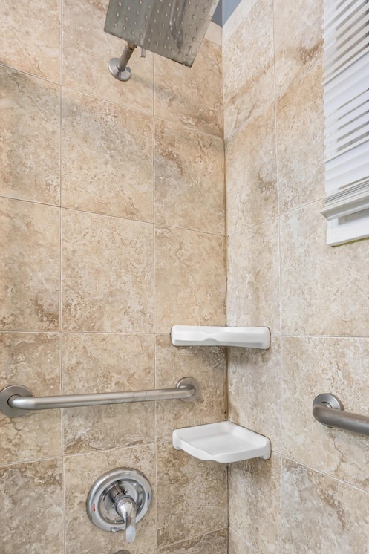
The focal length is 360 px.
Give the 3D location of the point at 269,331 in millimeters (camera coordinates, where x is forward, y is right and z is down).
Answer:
(998, 239, 154)

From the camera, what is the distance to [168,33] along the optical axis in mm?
907

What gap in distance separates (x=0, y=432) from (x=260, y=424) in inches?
27.0

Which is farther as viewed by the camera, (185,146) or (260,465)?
(185,146)

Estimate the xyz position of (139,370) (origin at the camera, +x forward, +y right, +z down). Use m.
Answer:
(1.06, -0.13, 0.28)

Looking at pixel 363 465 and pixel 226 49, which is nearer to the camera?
pixel 363 465

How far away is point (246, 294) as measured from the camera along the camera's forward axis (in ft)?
3.68

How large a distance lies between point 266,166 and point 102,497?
104 centimetres

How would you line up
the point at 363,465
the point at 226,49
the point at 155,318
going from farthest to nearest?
the point at 226,49
the point at 155,318
the point at 363,465

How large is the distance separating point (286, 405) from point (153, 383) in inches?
15.4

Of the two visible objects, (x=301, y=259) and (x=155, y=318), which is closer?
(x=301, y=259)

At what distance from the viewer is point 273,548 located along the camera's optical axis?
0.95 m

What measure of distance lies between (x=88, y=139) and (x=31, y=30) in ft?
0.98

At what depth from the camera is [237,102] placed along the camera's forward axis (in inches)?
48.4

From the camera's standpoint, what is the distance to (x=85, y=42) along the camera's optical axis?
42.0 inches

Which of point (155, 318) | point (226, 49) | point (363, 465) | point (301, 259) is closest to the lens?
point (363, 465)

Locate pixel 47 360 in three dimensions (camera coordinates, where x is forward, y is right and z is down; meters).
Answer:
(0.95, -0.35, 0.22)

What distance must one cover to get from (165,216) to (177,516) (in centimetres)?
93

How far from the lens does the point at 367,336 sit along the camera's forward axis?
0.73 metres

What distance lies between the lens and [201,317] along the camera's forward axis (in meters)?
1.18

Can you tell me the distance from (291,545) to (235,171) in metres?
1.10

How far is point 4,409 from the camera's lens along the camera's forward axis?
88 centimetres

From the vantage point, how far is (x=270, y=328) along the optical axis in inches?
39.4
